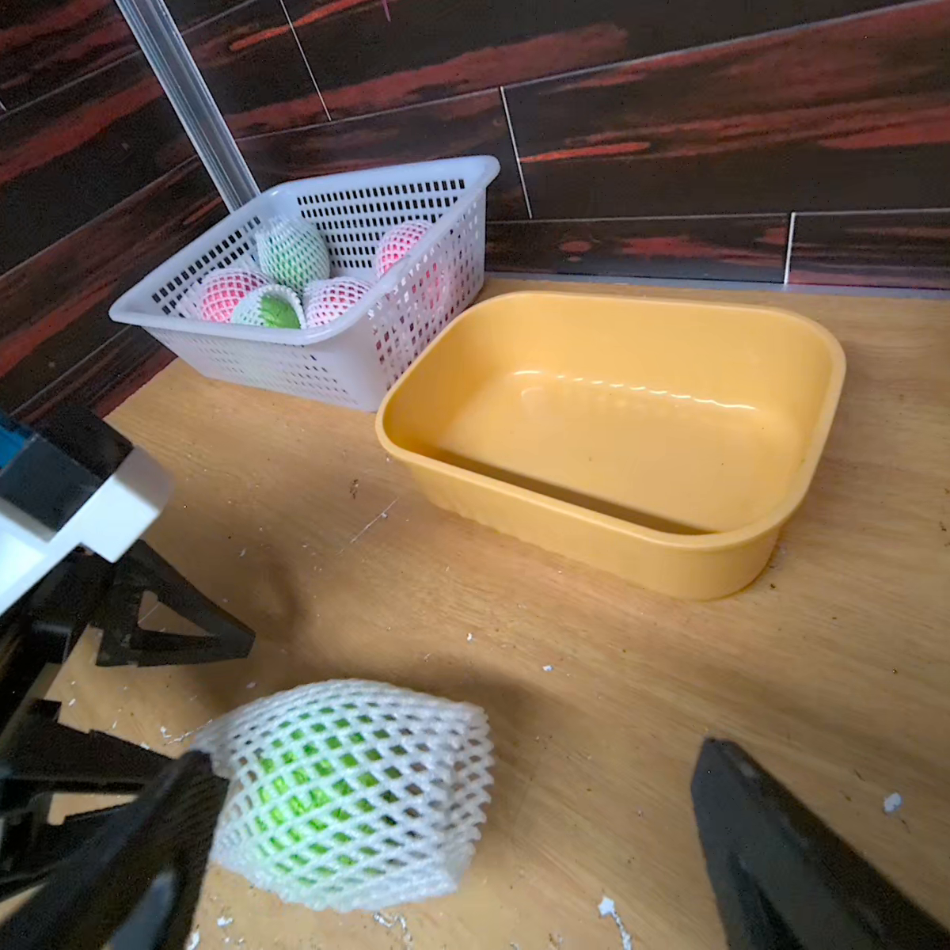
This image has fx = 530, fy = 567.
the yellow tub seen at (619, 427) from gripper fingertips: 29 centimetres.
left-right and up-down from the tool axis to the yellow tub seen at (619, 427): Right by 11 centimetres and down by 5 centimetres.
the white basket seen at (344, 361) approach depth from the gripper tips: 33 centimetres.
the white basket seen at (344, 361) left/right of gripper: Left.
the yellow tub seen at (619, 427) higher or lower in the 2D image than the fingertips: Higher.
